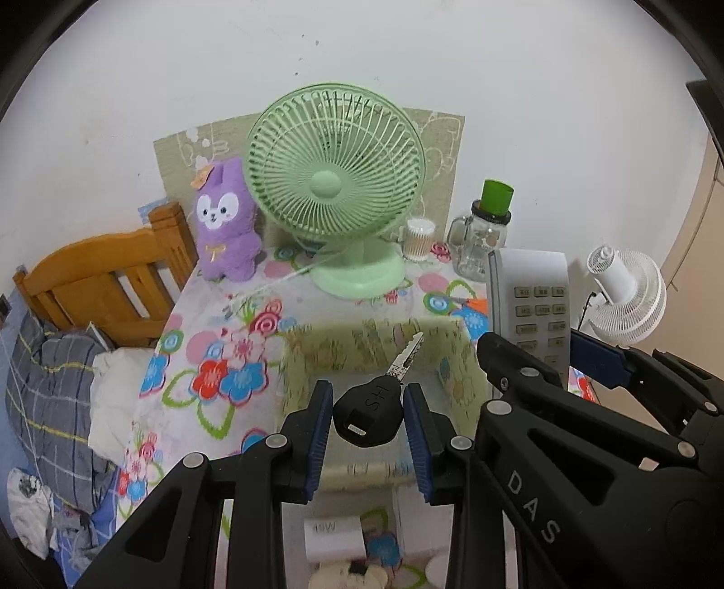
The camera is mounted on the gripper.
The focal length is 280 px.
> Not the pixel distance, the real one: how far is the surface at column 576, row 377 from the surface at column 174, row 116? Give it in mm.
Roughly 827 millimetres.
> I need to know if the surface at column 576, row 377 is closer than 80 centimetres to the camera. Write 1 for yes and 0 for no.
1
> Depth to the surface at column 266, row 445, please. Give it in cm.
7.1 centimetres, roughly.
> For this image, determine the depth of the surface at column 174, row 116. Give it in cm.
Around 31.4 centimetres.
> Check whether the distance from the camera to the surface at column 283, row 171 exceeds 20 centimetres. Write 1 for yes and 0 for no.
1
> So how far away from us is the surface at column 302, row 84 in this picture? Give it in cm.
Roughly 32.9 centimetres from the viewpoint.
